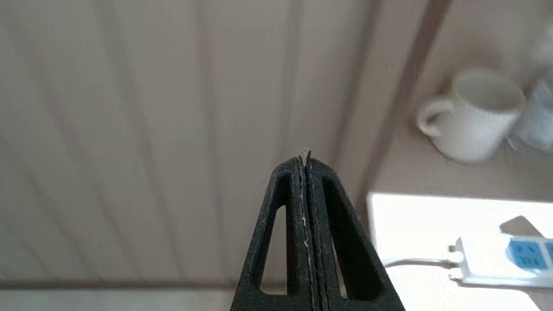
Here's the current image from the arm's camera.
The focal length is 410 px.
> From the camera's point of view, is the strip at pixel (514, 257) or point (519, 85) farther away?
point (519, 85)
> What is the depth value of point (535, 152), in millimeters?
586
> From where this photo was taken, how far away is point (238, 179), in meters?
0.800
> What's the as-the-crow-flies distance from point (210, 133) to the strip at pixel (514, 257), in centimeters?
48.3
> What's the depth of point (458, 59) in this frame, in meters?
0.560
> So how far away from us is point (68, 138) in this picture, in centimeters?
69.1
